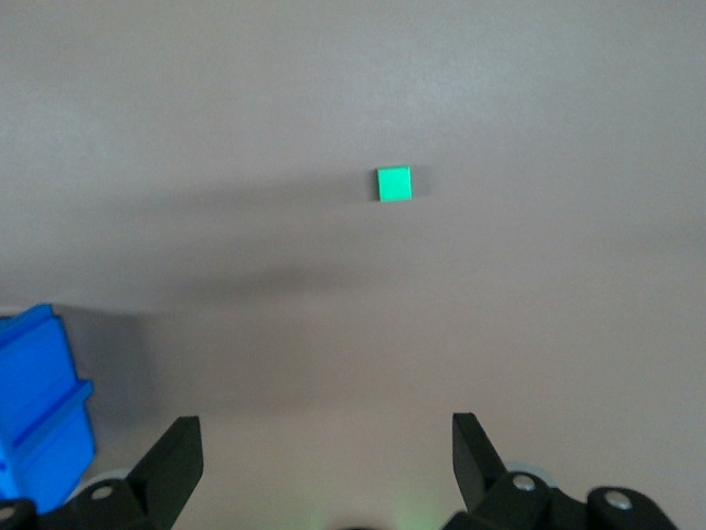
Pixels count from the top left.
[request] Can the hand, opened 7.1 cm, get around the green cube? Return JSON.
[reply] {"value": true}
[request] In this picture, how far from the camera is the green cube (centimetres)? Return JSON.
[reply] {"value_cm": 47.4}
[request] What's the distance from my viewpoint to the bin (centimetres)? Return JSON.
[reply] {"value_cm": 50.8}
